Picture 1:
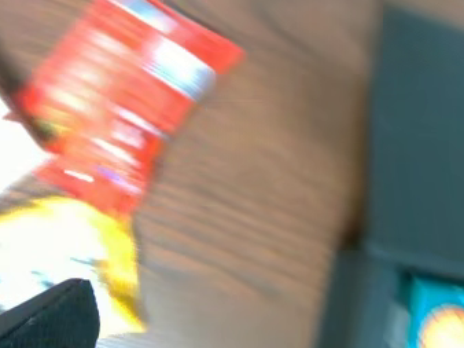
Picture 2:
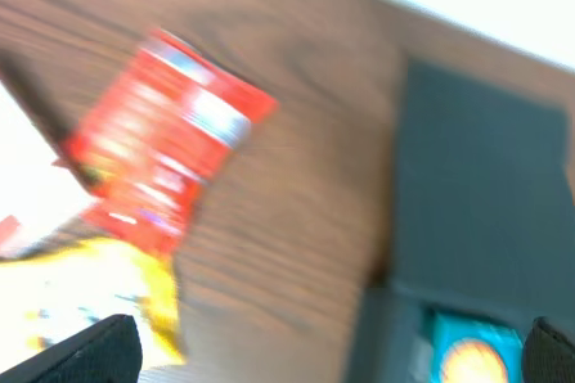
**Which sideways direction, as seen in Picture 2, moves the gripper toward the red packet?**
left

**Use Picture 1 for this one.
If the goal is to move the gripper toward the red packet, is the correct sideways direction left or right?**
left

